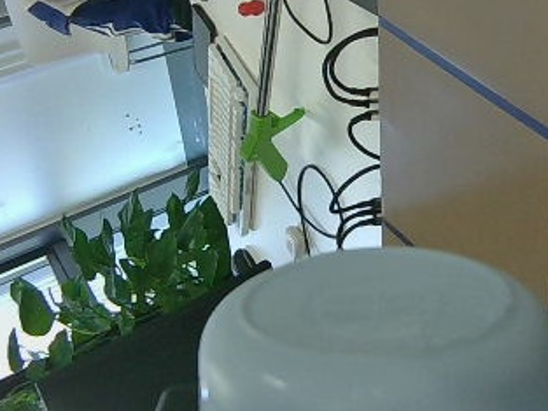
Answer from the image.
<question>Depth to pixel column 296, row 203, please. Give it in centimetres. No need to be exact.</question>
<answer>about 128 centimetres</answer>
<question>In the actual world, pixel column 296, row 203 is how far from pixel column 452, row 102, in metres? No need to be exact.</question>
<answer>about 0.64 metres</answer>
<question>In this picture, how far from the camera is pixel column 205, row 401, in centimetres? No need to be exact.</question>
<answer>about 13 centimetres</answer>
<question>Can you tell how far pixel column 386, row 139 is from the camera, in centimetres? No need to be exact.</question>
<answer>about 78 centimetres</answer>
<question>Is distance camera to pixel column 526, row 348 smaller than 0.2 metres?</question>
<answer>yes</answer>
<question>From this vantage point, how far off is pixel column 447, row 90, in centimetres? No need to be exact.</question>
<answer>about 65 centimetres</answer>
